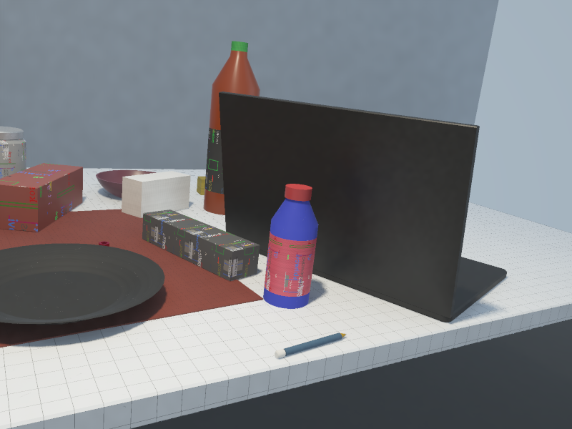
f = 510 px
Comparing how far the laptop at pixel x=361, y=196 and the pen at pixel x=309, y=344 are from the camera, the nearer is the pen.
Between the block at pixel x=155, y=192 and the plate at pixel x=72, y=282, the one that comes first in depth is the plate.
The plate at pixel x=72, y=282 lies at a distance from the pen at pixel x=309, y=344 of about 28 cm.
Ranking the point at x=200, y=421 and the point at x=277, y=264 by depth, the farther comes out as the point at x=200, y=421.
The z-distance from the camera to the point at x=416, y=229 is 58 cm.
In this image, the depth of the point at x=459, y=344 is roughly 59 cm.
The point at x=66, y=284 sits 57 cm from the camera.
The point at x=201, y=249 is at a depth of 67 cm.
